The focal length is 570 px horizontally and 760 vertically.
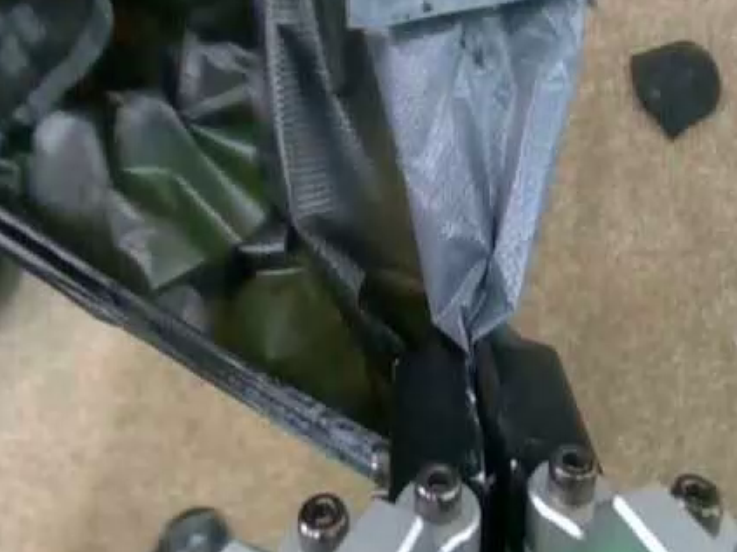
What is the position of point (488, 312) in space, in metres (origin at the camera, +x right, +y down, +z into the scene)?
(0.025, 0.006, 0.118)

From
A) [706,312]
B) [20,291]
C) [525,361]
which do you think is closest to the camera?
[525,361]

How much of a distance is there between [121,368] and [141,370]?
0.061 ft

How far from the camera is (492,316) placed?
0.117 metres

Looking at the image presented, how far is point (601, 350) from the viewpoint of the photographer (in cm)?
35.6

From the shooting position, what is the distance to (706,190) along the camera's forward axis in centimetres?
37.5

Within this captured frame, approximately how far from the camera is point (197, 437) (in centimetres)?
42.3

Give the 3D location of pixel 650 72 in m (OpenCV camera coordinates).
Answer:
(0.209, -0.113, 0.414)

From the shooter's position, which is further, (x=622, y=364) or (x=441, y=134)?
(x=622, y=364)

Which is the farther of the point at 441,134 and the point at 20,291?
the point at 20,291

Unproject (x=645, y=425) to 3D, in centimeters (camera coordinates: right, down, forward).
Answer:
(17.1, 6.9, 33.5)

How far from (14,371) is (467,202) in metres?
0.477

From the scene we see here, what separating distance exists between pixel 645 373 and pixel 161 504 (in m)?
0.340

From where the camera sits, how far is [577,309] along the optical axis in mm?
369

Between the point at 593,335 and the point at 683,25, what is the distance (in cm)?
20.4

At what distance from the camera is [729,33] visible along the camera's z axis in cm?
41.1

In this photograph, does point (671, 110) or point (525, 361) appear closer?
point (525, 361)

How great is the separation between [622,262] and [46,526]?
438mm

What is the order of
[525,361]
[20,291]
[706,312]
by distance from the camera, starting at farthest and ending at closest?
[20,291] → [706,312] → [525,361]

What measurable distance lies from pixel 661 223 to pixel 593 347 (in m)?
0.083

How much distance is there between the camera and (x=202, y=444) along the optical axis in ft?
1.378

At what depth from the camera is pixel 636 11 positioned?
0.436 meters

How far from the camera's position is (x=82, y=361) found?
18.28 inches
